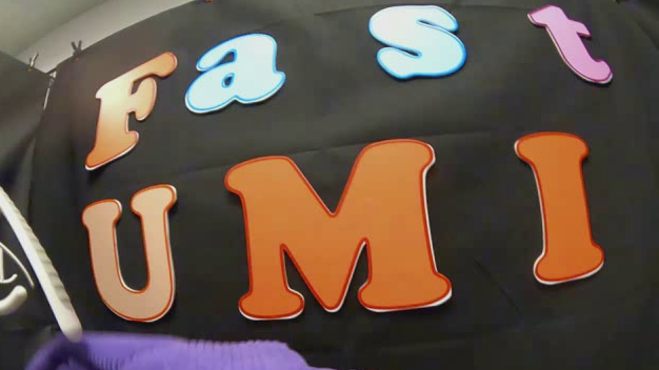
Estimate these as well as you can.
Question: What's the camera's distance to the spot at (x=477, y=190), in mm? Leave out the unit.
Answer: 533

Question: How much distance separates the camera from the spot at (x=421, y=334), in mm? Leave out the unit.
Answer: 486

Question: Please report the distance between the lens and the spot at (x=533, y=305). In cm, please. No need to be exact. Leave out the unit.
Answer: 46

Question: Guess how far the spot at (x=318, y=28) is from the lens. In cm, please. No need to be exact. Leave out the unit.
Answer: 71

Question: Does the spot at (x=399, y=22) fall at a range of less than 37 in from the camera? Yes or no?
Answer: Yes.

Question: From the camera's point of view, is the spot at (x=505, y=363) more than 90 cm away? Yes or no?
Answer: No.

